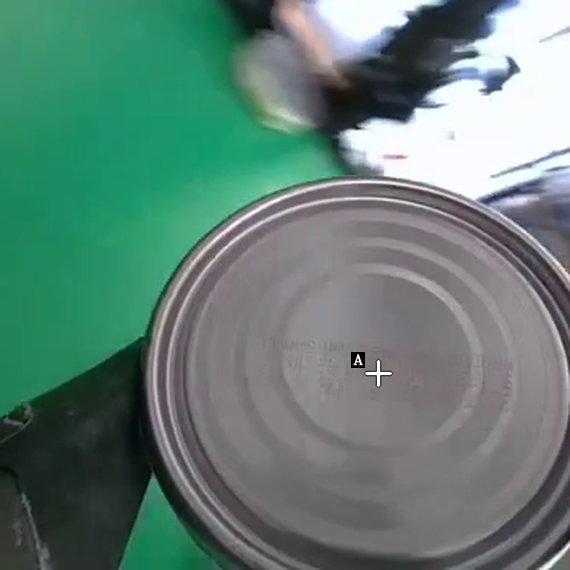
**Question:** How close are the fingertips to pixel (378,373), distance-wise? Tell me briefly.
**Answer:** The fingertips are 1.6 centimeters from pixel (378,373).

